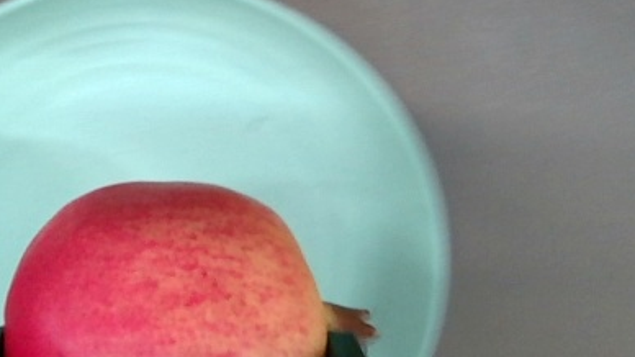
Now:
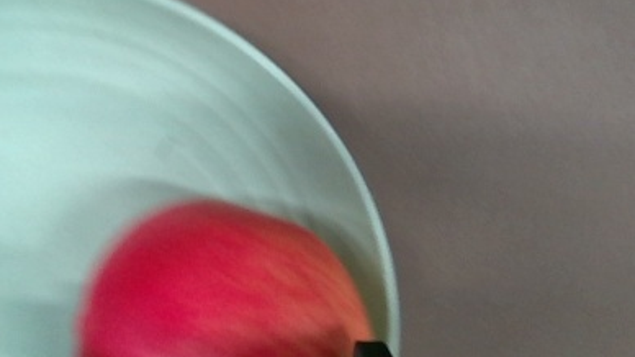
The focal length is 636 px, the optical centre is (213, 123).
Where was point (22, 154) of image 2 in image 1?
[144, 131]
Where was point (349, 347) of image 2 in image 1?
on the gripper
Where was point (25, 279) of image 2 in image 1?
hidden
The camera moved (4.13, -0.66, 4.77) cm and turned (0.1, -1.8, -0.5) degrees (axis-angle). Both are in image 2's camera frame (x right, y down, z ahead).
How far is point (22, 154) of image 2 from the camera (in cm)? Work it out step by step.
Match in image 1: (144, 131)
Lens distortion: small
With the camera's turn undone = (144, 131) rotated by (-0.1, 1.8, 0.5) degrees = (164, 132)
Disparity in x = 164 - 22 = 142 px
Pixels from centre = 164 - 213 = -49 px
Depth = (focal length * move right - pixels from centre * move ahead) / disparity = (636 * 4.13 - (-49) * 4.77) / 142 = (2626.68 - (-233.73)) / 142 = 2860.41 / 142 = 20.1 cm
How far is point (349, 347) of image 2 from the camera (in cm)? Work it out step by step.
Match in image 1: it moves with the camera, so can't triangulate
Estimated depth: about 15.8 cm
